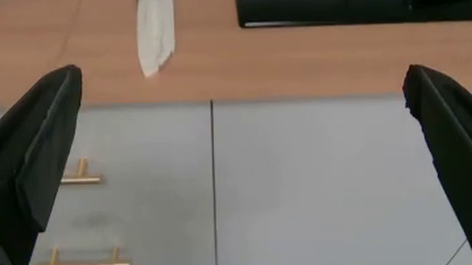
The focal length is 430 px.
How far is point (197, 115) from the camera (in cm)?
47.9
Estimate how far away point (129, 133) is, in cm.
50.2
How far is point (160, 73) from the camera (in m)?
0.439
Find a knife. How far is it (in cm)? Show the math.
Pixel: (153, 8)
Edge pixels: (137, 9), (173, 9)
Apparent size = 173 − 137 = 36 px
True size ≈ 4.2 cm
Depth = focal length × true size ÷ apparent size = 430 × 4.2 ÷ 36 = 50.2 cm
